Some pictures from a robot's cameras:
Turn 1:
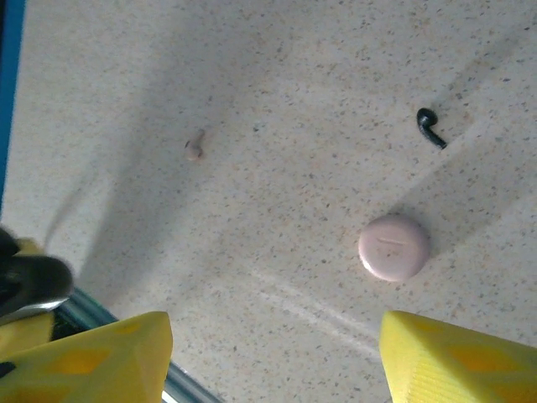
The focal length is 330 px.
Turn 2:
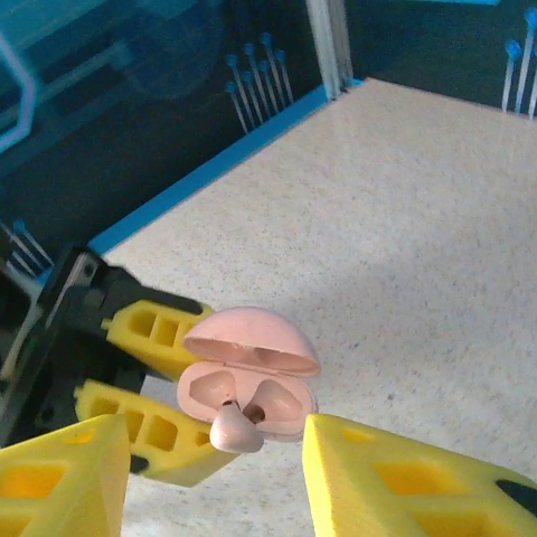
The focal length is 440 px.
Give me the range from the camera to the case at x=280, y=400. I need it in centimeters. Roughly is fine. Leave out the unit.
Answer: 15
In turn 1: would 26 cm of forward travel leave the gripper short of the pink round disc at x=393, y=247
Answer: no
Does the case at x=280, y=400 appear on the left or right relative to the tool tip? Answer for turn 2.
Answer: right
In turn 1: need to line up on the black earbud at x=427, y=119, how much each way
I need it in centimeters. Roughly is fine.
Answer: right by 11 and up by 2
